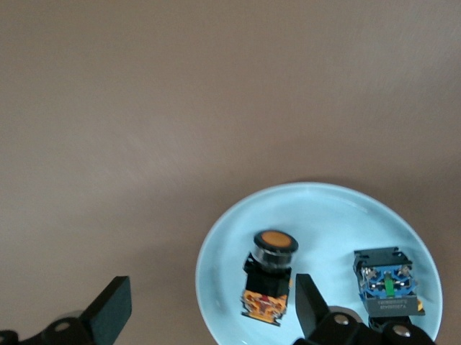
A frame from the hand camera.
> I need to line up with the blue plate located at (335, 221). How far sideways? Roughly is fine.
Right by 4 in.
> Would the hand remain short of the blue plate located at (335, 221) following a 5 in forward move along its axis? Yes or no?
No.
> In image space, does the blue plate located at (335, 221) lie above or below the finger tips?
Above.
